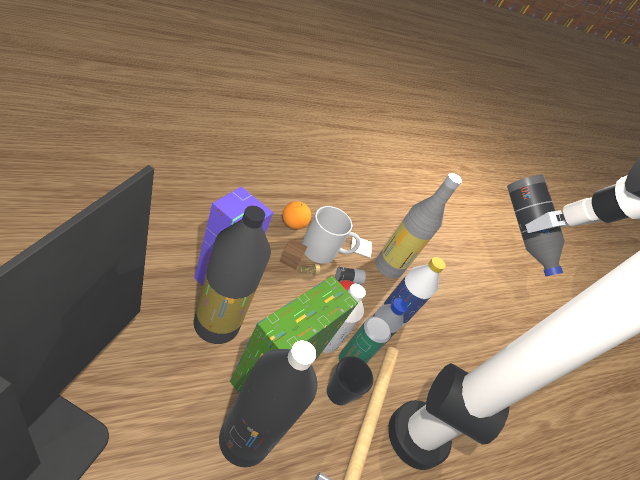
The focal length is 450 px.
what's the real distance the bottle at 417,287 to the mug at 325,241
1: 9 inches
2: 19 inches
3: 41 inches
4: 4 inches
1
Please tell me the depth of the cup at 351,379 as seen from the camera.
1: 33 inches
2: 22 inches
1
Distance of the cup at 351,379 relative to the surface at 175,420?
1: 36 inches
2: 13 inches
3: 21 inches
2
Camera distance of the bottle at 417,287?
1: 126 inches
2: 239 inches
3: 35 inches
4: 67 inches
3
Tell me the depth offset from the surface at 175,420 to the surface at 413,20.
1: 40 inches
2: 180 inches
3: 109 inches
4: 66 inches
4
